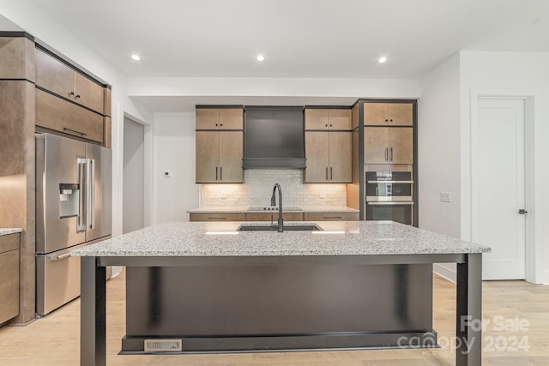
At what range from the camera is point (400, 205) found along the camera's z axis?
4523 millimetres

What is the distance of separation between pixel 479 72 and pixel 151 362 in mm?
4426

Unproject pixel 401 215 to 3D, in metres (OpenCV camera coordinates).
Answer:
(1.90, 0.49, 4.53)

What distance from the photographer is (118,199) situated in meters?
4.00

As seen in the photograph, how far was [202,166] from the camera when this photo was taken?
477cm

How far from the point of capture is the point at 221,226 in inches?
100

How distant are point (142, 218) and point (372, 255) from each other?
15.0 ft

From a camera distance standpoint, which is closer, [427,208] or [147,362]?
[147,362]

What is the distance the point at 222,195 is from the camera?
16.9 feet

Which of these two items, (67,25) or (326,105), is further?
(326,105)

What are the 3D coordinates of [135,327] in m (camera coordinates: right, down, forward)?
(-0.96, 0.99, 2.08)

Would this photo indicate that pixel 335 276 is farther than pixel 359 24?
No

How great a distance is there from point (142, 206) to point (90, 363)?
3.85 metres

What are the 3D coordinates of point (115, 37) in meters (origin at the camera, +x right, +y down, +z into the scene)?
(-1.69, -1.55, 3.19)

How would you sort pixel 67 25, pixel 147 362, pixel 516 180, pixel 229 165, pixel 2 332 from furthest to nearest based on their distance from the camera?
pixel 229 165 → pixel 516 180 → pixel 67 25 → pixel 2 332 → pixel 147 362

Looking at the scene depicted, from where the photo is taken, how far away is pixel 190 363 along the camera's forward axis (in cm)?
198

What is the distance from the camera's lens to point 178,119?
17.4 feet

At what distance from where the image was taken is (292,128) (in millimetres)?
4891

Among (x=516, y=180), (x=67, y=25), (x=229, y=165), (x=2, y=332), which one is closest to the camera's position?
(x=2, y=332)

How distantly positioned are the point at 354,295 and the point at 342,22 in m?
2.46

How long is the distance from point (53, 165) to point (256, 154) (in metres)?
2.74

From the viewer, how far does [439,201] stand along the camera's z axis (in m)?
3.97

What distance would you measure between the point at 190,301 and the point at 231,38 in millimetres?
2601
